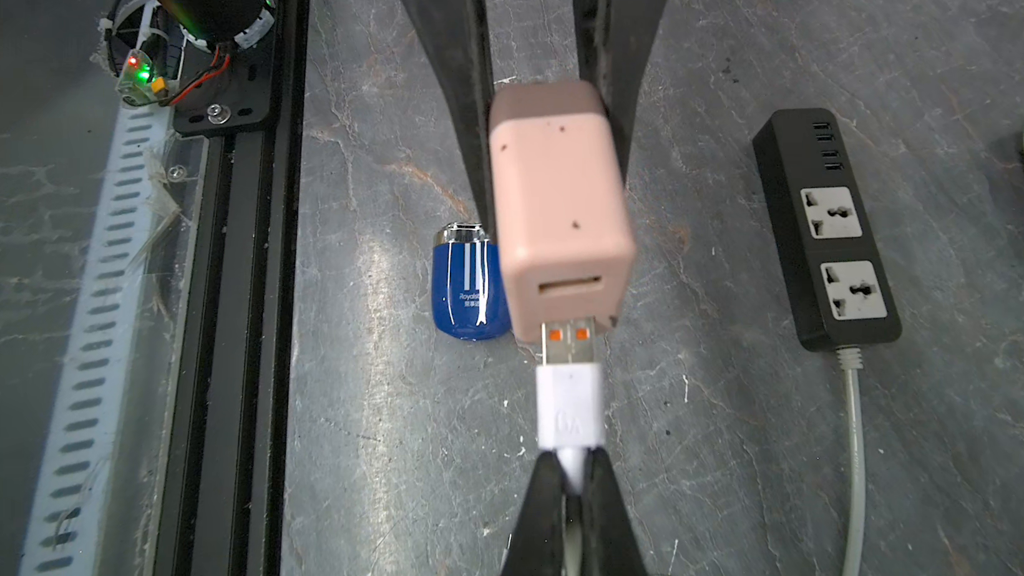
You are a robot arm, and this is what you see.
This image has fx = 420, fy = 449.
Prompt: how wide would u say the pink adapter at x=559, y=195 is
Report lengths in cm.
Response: Approx. 2.5 centimeters.

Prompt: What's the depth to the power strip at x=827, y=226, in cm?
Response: Approx. 27.6 centimeters.

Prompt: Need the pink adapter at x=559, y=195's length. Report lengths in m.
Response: Approx. 0.049 meters.

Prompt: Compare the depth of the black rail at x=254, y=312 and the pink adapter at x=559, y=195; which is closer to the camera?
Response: The pink adapter.

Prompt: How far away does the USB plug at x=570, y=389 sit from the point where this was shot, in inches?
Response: Approx. 3.5 inches.

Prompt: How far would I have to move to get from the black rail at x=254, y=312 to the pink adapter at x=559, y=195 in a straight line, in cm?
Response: Approx. 29.7 centimeters.

